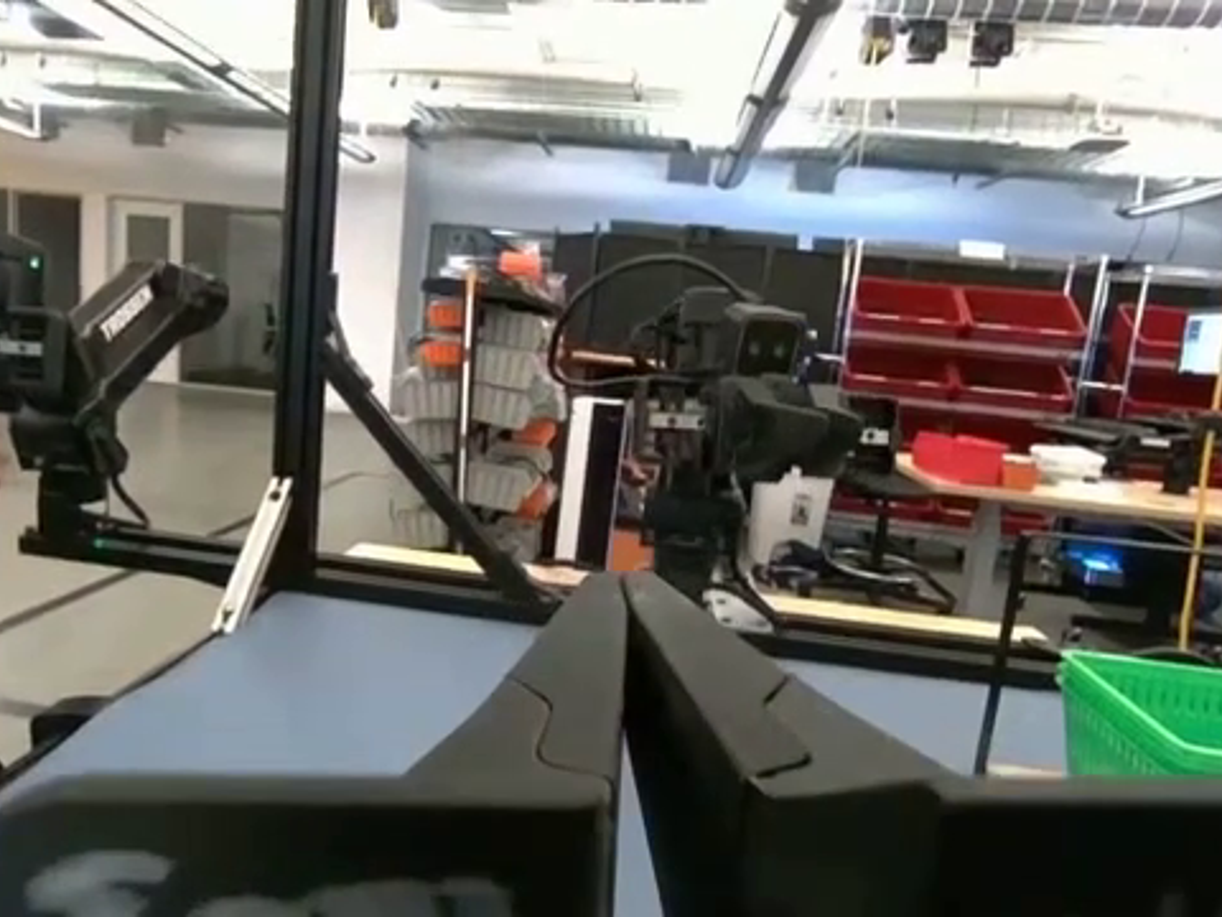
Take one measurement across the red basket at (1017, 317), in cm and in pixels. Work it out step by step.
Actual size ≈ 45.8 cm
Opposite edges: (969, 313), (1083, 321)
Size in pixels = √((1083 − 969)² + (321 − 313)²) = 114 px
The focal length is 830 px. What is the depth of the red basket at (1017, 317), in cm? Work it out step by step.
Distance from the camera = focal length × actual size / size in pixels = 830 × 45.8 / 114 = 333.5 cm
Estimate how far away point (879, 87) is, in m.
3.626
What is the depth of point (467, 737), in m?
0.064
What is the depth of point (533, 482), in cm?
258.5
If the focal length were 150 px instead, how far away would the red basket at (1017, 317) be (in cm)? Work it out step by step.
Distance from the camera = focal length × actual size / size in pixels = 150 × 45.8 / 114 = 60.3 cm
